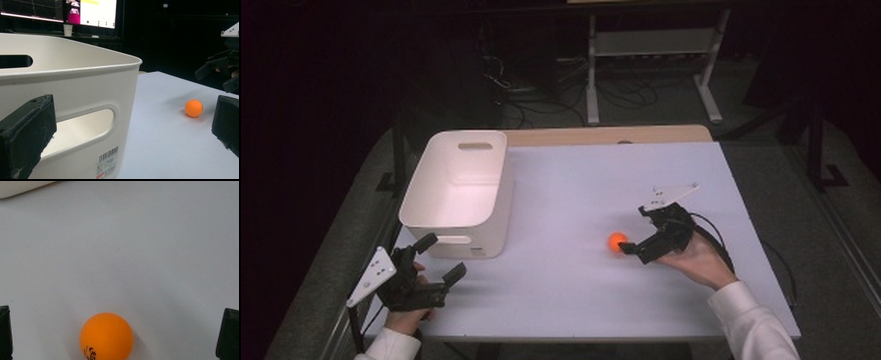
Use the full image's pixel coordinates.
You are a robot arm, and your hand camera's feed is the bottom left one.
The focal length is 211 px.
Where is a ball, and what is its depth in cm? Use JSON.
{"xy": [106, 340], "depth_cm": 14.3}
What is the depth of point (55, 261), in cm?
23.1
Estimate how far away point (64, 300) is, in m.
0.203
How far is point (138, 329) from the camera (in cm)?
18.3
